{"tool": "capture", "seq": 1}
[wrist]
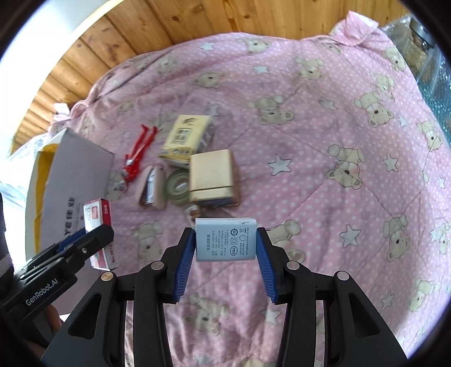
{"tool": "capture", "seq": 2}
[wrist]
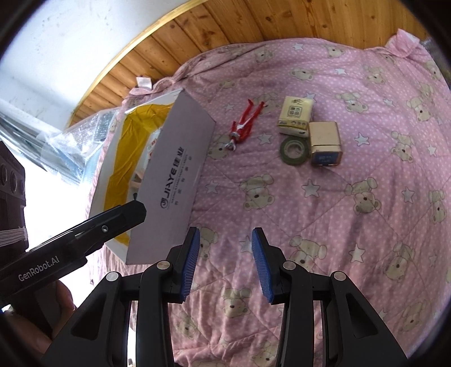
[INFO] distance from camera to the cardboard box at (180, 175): 294mm
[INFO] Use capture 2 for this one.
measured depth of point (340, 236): 194mm
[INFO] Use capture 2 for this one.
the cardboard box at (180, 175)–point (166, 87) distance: 411mm
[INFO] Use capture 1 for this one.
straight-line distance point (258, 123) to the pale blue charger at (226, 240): 168mm
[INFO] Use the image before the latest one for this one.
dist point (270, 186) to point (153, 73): 324mm
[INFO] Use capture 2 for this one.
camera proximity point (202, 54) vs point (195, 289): point (195, 289)
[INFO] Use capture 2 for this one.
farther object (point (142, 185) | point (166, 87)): point (166, 87)
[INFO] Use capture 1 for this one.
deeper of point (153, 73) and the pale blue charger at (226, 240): point (153, 73)
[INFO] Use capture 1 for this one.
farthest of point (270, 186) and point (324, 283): point (270, 186)
